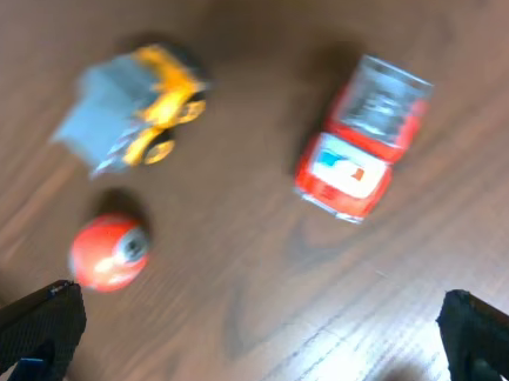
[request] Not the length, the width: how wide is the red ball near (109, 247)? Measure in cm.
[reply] 5.6
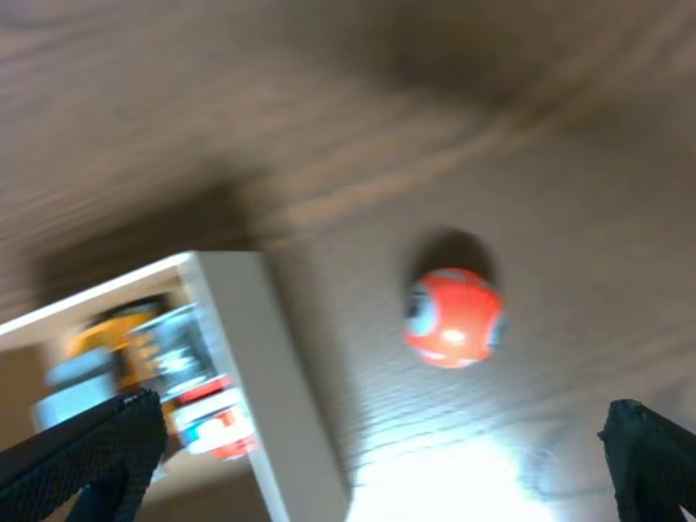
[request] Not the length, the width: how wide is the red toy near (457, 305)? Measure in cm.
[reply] 5.3
